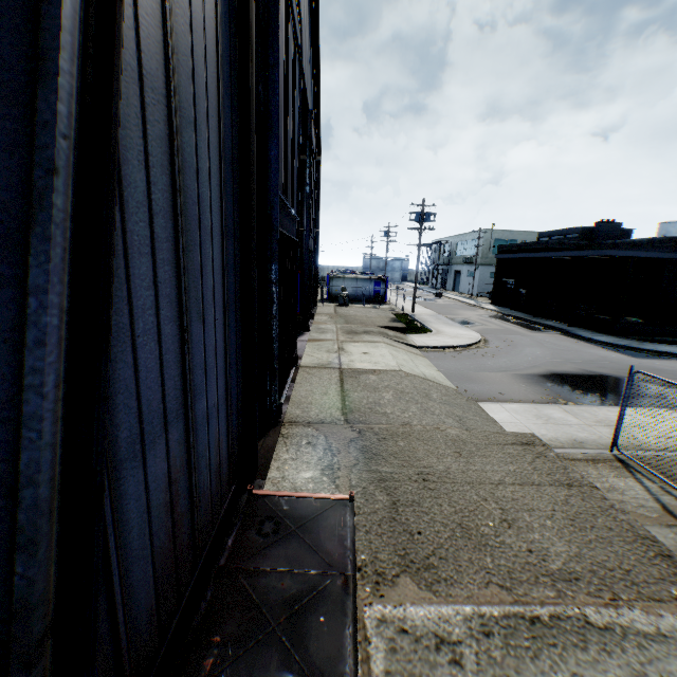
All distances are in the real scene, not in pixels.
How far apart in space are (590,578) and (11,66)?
671cm

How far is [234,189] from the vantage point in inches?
181

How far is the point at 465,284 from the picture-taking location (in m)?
56.1

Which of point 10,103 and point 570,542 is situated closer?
point 10,103

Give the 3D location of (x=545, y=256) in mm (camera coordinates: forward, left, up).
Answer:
(29703, -18147, 7194)

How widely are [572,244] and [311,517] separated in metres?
37.2

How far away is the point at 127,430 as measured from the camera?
2322 mm

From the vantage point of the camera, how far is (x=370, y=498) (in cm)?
553

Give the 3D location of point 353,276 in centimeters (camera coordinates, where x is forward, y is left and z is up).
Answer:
(3841, -174, 702)

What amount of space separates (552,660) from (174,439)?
426cm

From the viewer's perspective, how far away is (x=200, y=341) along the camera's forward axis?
359cm

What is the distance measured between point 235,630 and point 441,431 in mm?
6362

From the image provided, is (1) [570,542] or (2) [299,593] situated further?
(1) [570,542]

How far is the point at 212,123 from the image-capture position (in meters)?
3.68

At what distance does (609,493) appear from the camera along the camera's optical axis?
674 cm

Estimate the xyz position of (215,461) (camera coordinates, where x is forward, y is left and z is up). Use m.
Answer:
(4.24, 1.54, -1.54)

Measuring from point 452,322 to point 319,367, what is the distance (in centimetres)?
1791

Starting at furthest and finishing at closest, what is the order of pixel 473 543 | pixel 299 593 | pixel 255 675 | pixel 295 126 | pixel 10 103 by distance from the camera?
pixel 295 126, pixel 473 543, pixel 299 593, pixel 255 675, pixel 10 103

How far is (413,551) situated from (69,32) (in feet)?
18.1

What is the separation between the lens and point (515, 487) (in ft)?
19.7

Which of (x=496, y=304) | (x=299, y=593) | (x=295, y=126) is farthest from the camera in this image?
(x=496, y=304)

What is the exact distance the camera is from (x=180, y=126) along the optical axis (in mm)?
2934
